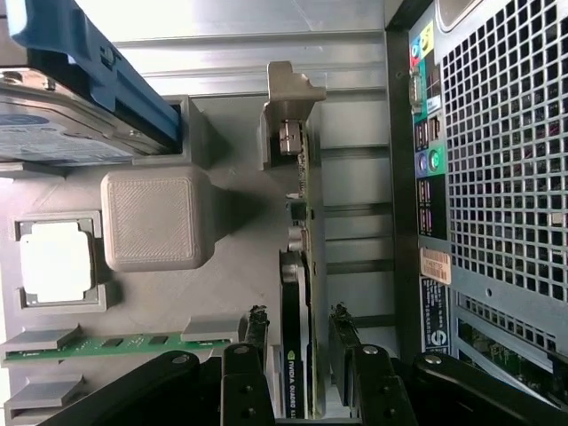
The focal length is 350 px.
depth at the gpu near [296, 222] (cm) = 16.8
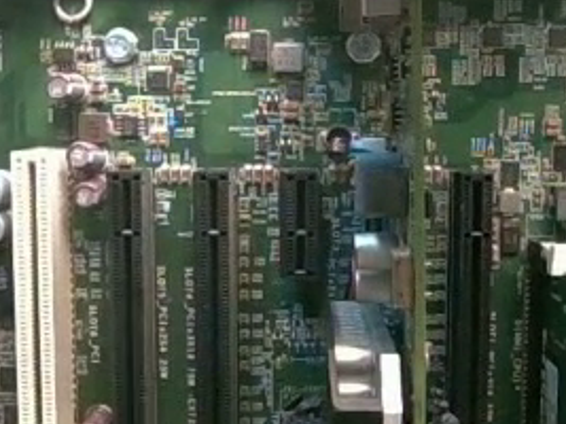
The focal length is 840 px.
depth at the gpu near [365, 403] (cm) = 12.2
